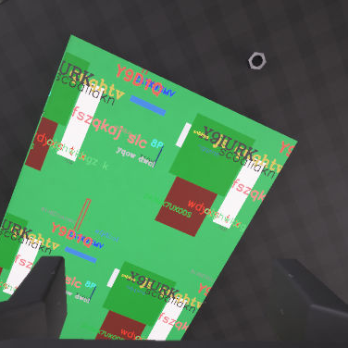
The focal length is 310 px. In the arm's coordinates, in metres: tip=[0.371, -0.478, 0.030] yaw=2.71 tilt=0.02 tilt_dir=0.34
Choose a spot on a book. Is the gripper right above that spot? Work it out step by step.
Book: at (131, 197)
Going straight down, the gripper lands at: (154, 184)
Error right in the image ≈ -0.016 m
Error up in the image ≈ -0.009 m
Image right, in the arm's axes = (cos(yaw), sin(yaw)) = (cos(2.71), sin(2.71)) = (-0.908, 0.418)
Image up, in the arm's axes = (-sin(yaw), cos(yaw)) = (-0.418, -0.908)
Move = error right × image right + error up × image up = -0.016 × (-0.908, 0.418) + (-0.009) × (-0.418, -0.908) = (0.018, 0.001) m
New position = tip + move = (0.371, -0.478) + (0.018, 0.001) = (0.389, -0.477) m
Distance to move = √(0.018² + 0.001²) = 0.018 m
Lined up (within 0.02 m)? 0.018 < 0.02, so yes
